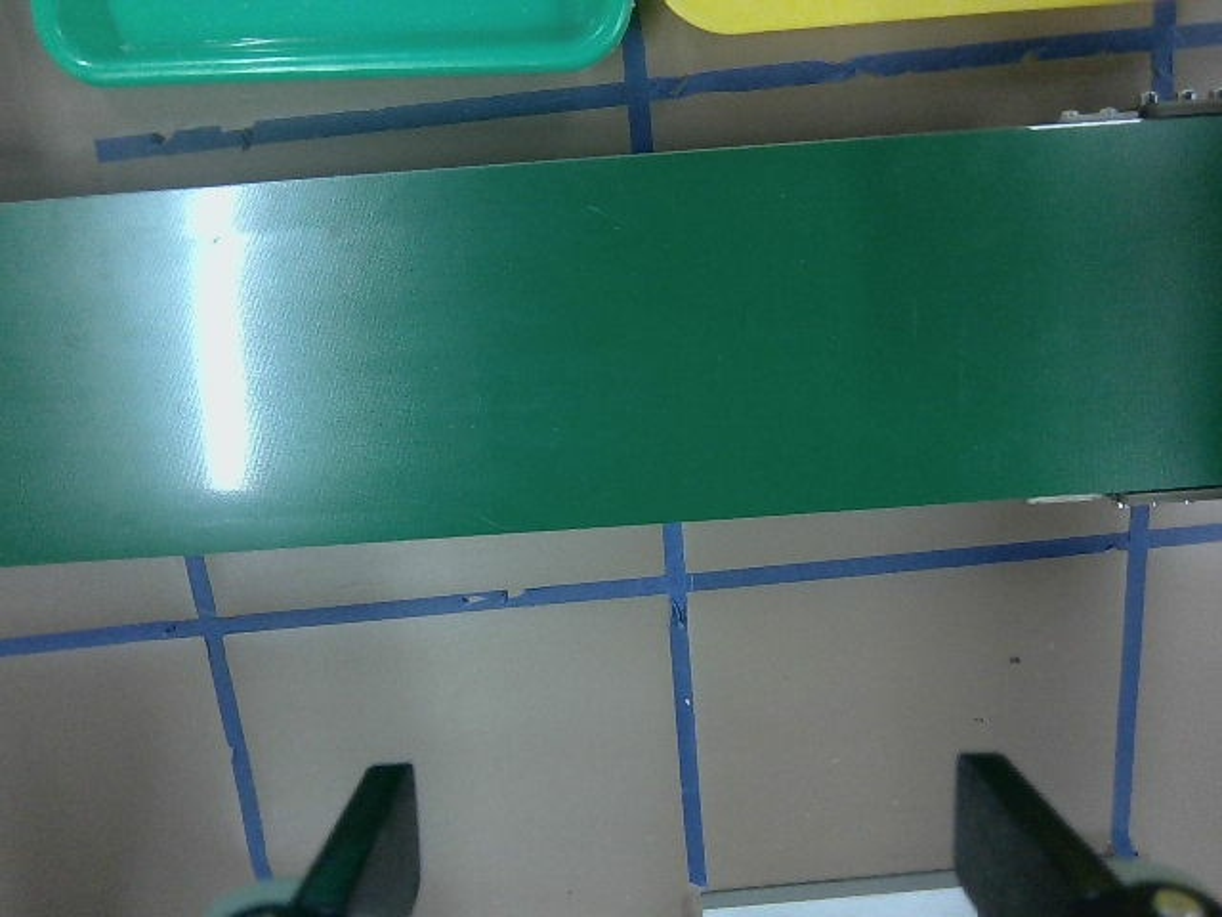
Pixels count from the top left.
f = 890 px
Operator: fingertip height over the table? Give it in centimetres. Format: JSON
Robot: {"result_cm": 28.8}
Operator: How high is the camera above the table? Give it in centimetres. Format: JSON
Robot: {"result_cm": 42.8}
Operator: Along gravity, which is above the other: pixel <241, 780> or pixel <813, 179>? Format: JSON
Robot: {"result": "pixel <813, 179>"}
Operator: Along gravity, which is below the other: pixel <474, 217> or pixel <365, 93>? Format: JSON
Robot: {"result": "pixel <365, 93>"}
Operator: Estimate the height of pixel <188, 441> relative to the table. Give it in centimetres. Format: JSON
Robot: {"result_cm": 7.2}
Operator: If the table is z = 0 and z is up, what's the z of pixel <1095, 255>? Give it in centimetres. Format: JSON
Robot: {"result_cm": 7.0}
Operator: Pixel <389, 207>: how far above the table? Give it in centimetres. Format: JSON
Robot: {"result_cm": 6.9}
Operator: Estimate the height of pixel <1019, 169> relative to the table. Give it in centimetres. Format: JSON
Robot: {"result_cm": 7.0}
